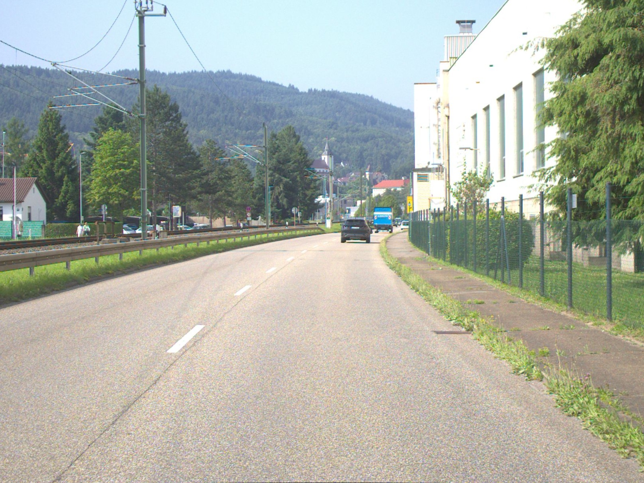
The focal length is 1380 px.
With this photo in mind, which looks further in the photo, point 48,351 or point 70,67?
point 70,67

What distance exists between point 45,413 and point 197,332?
776cm

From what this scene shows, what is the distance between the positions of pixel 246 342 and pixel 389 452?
8.01 m

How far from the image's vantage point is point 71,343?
16.6 m

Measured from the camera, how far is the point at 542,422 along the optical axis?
34.6 ft

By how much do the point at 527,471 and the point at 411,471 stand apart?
2.32 feet

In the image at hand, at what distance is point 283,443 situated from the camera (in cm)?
949

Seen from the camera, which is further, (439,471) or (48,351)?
(48,351)

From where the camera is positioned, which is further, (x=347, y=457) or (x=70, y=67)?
(x=70, y=67)

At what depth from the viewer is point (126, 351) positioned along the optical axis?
51.6 ft

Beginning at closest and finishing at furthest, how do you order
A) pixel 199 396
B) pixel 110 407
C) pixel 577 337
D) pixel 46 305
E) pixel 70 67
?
pixel 110 407, pixel 199 396, pixel 577 337, pixel 46 305, pixel 70 67

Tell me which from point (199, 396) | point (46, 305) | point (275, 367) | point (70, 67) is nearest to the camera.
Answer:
point (199, 396)

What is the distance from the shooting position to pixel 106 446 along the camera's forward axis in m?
9.25

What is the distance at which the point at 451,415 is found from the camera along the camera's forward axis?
10.9 m

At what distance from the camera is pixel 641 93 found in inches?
709

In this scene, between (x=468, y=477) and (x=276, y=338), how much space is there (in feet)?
31.2

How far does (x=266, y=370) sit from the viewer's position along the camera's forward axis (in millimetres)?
14028

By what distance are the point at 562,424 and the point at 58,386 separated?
457cm

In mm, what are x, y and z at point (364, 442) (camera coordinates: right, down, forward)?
(298, 1386, 9574)

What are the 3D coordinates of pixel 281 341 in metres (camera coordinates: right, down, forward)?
(-0.51, 1.24, 17.36)

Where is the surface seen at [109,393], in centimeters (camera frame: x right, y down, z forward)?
(-185, 131, 1203)

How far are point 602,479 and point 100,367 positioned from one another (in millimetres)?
7000

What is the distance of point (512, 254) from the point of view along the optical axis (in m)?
29.2
